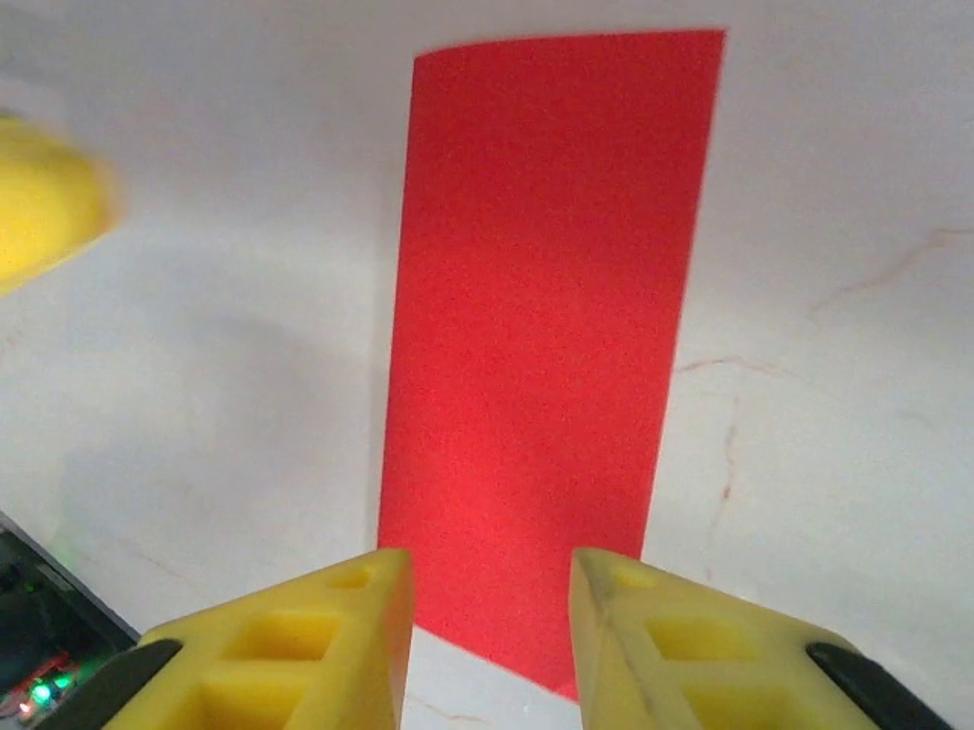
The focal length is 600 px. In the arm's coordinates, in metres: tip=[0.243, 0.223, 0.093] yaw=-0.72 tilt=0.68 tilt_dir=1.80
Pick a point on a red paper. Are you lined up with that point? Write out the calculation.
Red paper: pixel (559, 148)
Going straight down, the gripper lands at: (661, 463)
Offset right in the picture ≈ -0.033 m
Offset up in the picture ≈ 0.089 m
Picture right, in the arm's axes = (cos(yaw), sin(yaw)) = (cos(-0.72), sin(-0.72)) = (0.752, -0.659)
Picture up, in the arm's axes = (-sin(yaw), cos(yaw)) = (0.659, 0.752)
Move = offset right × picture right + offset up × picture up = -0.033 × (0.752, -0.659) + 0.089 × (0.659, 0.752) = (0.034, 0.089) m
Target = tip + move = (0.243, 0.223) + (0.034, 0.089) = (0.277, 0.312) m
Length of the move = √(0.034² + 0.089²) = 0.095 m
Lined up (within 0.02 m)? 0.095 ≥ 0.02, so no
